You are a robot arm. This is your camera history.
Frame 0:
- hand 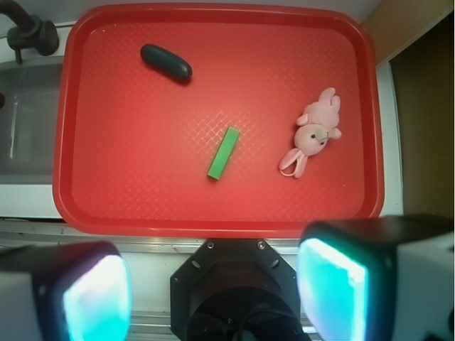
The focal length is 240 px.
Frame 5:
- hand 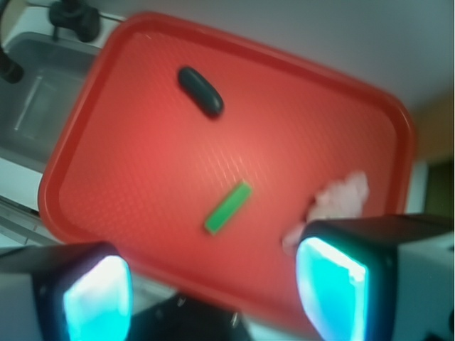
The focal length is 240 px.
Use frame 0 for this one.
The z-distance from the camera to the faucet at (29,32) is 10.7 in.
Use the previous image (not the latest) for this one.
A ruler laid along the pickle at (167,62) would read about 2.8 in.
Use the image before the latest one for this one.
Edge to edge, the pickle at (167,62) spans 1.0 in.
